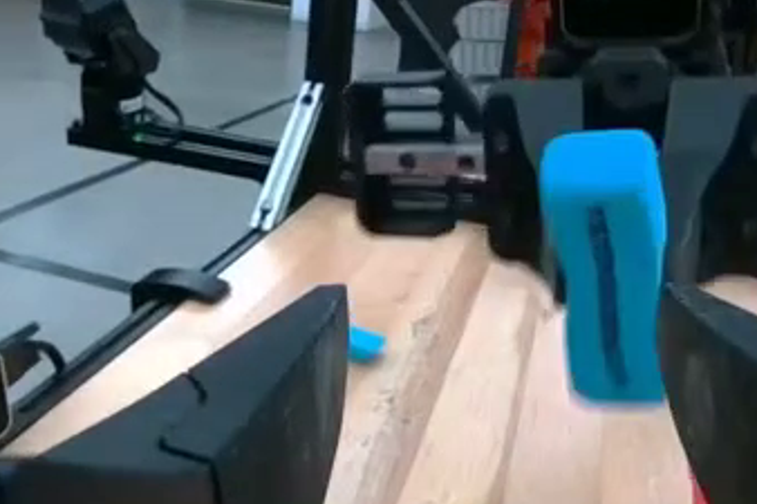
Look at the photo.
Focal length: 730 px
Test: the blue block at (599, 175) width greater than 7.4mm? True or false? True
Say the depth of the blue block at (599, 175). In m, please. 0.129m
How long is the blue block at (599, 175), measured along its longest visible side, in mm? 53mm
